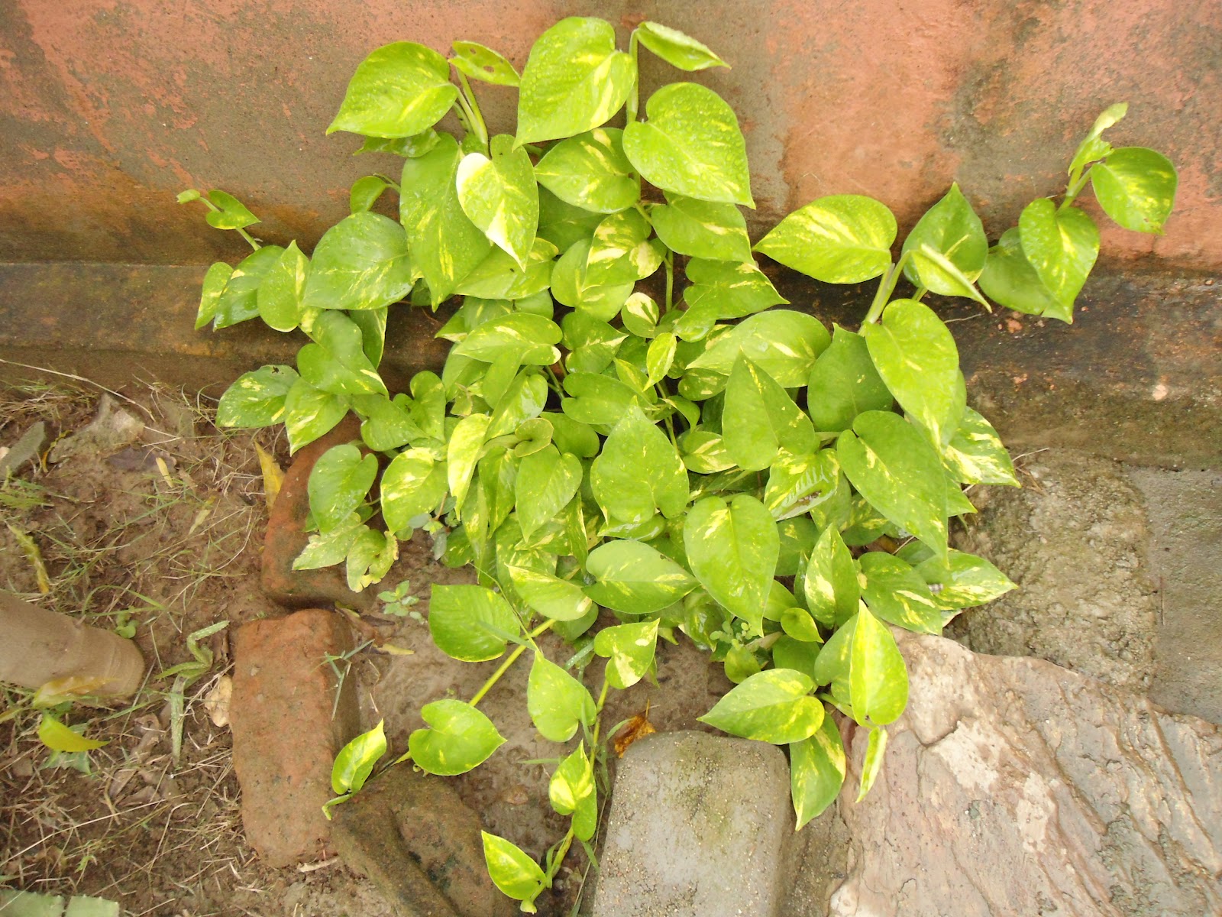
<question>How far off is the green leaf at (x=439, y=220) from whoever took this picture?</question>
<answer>671 millimetres</answer>
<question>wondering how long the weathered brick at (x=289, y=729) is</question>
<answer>213 millimetres</answer>
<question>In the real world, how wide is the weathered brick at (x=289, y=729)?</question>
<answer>108 millimetres</answer>
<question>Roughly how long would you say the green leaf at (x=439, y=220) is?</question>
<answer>102 millimetres</answer>
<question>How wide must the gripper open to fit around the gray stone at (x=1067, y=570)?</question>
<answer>158 millimetres</answer>
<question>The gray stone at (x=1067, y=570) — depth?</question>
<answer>701 millimetres</answer>
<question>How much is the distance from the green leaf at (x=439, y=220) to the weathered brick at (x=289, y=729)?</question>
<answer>442 millimetres</answer>
